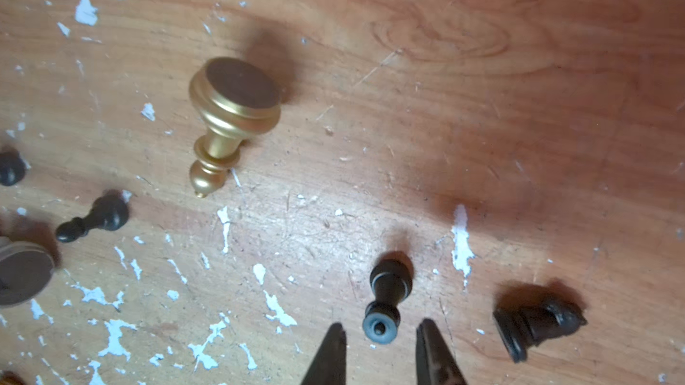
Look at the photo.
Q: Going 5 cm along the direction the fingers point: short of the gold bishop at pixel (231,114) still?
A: nope
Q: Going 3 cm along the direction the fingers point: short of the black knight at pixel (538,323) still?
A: nope
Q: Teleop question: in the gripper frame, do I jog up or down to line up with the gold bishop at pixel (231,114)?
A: up
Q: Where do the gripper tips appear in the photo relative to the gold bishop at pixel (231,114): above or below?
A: below
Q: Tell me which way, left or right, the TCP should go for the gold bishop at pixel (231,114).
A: left
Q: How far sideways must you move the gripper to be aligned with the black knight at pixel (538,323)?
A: 56 mm to the right
